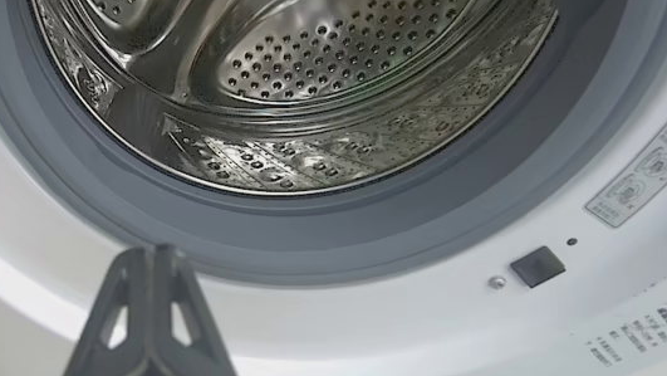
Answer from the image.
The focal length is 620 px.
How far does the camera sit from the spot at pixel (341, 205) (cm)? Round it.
42 centimetres

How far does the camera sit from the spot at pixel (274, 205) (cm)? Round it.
43 centimetres

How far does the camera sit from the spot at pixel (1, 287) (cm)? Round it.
36 centimetres

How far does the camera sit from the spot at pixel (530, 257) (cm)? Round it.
39 centimetres

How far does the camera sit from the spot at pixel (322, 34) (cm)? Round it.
72 centimetres

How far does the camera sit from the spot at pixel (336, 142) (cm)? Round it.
72 centimetres

